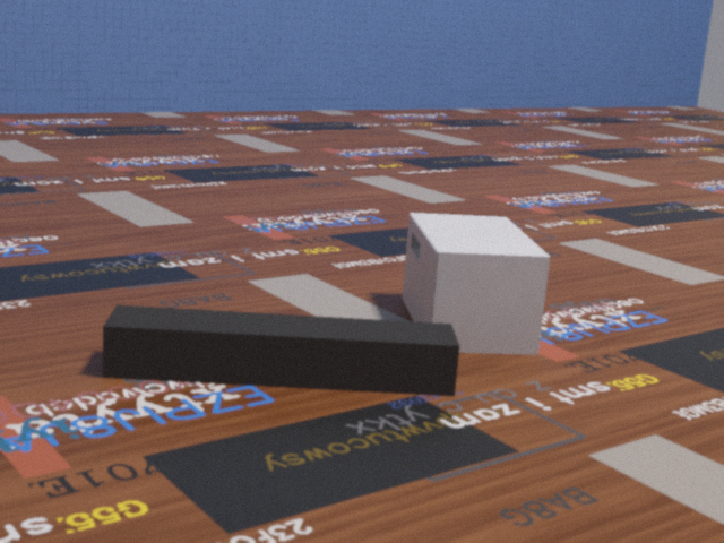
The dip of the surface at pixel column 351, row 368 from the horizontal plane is 90°.
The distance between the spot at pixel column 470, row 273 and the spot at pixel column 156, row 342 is 0.121 metres.
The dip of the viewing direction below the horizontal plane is 15°.
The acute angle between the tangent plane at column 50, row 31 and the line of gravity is 0°.
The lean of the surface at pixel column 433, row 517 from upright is 90°.
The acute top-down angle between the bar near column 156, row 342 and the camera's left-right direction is 2°.
